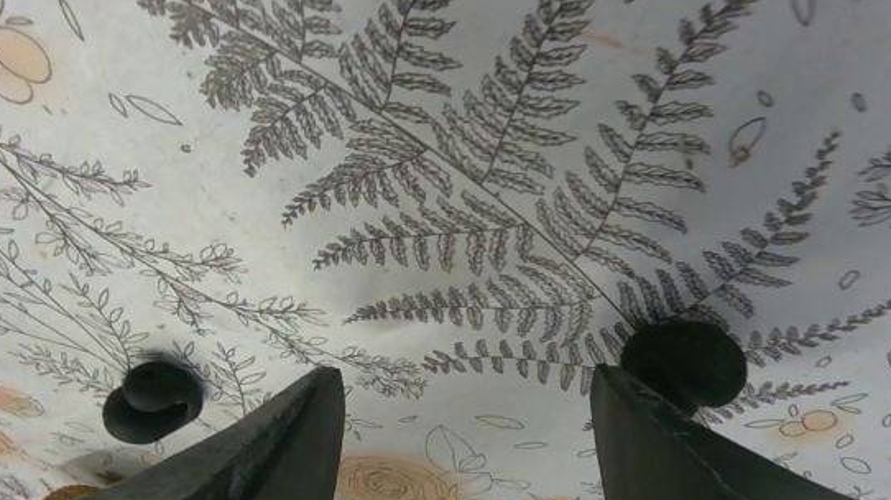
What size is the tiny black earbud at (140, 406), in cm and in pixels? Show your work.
Actual size: about 2.6 cm
Endpoints: (105, 426), (194, 376)
Apparent size = sqrt((194 - 105)^2 + (426 - 376)^2) = 102 px
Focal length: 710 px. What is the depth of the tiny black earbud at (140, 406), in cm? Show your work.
Distance = focal length * actual size / apparent size = 710 * 2.6 / 102 = 18.1 cm
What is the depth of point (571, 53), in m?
0.104
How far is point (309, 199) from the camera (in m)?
0.133
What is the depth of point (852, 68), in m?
0.100
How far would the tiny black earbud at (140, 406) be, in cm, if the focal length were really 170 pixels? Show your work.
Distance = focal length * actual size / apparent size = 170 * 2.6 / 102 = 4.3 cm
